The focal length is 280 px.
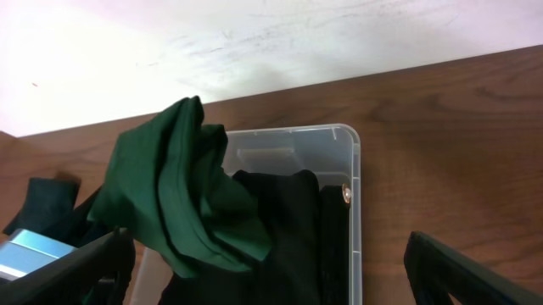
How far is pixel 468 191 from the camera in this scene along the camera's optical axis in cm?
38.6

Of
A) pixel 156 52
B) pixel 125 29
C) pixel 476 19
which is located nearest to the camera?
pixel 476 19

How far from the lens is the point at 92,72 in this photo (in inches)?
22.13

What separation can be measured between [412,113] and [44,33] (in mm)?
654

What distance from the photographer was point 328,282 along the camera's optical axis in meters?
0.294

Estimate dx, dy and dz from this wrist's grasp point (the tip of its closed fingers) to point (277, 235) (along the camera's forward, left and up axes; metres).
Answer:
(0.215, -0.009, -0.061)

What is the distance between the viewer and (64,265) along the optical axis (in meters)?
0.066

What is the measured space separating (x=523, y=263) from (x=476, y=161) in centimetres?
13.9

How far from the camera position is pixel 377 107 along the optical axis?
0.488 metres

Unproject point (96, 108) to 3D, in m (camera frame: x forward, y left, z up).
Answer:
(0.683, 0.432, 0.106)

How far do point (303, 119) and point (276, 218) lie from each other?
261mm

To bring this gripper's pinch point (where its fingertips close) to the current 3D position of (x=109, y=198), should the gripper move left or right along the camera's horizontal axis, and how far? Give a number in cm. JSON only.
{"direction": "left", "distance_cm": 13.9}

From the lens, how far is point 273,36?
0.453m

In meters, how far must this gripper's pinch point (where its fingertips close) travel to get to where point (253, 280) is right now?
0.244

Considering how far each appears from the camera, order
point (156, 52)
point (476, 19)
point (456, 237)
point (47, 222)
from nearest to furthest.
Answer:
point (456, 237) → point (476, 19) → point (156, 52) → point (47, 222)

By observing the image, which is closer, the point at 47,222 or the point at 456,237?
the point at 456,237

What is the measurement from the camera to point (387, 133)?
46.2 cm

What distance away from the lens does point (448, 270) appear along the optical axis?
0.074m

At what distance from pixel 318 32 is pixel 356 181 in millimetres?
261

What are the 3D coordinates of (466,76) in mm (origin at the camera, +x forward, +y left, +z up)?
(456, -330, 125)

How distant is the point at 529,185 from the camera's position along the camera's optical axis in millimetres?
364

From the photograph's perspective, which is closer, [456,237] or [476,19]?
[456,237]

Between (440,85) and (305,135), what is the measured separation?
0.275 m

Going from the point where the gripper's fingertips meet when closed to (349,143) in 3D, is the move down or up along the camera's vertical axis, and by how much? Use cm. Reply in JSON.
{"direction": "up", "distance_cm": 4.5}

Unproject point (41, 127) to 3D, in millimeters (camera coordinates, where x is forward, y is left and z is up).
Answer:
(788, 659, 69)

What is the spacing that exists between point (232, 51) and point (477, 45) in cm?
40.8

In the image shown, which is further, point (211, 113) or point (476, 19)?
point (211, 113)
